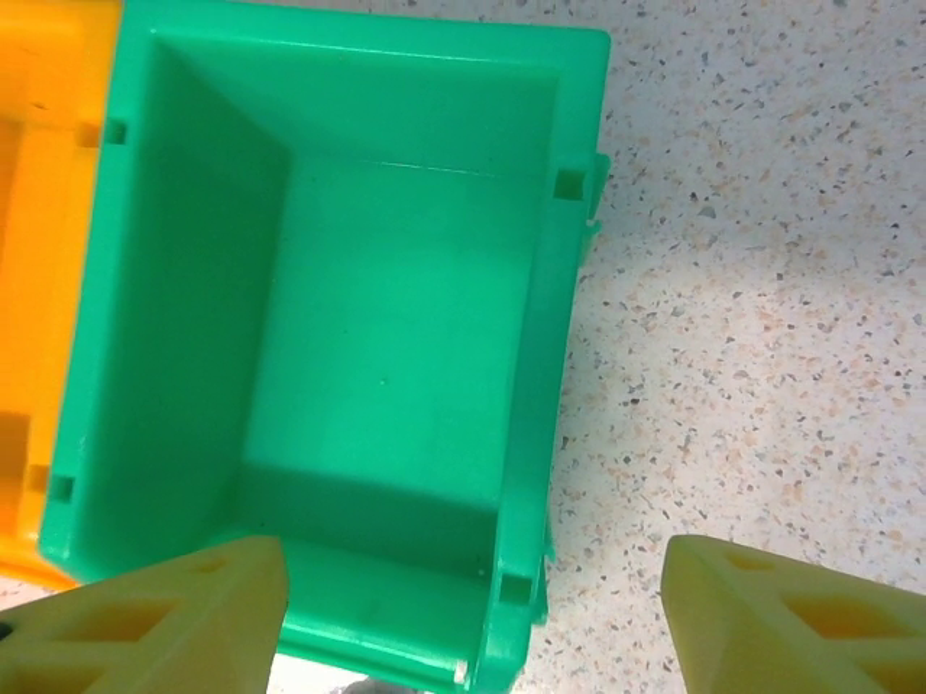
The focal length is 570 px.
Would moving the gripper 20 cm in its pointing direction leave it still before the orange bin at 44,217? nope
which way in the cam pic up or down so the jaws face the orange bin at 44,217 up
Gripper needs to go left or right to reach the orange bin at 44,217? left
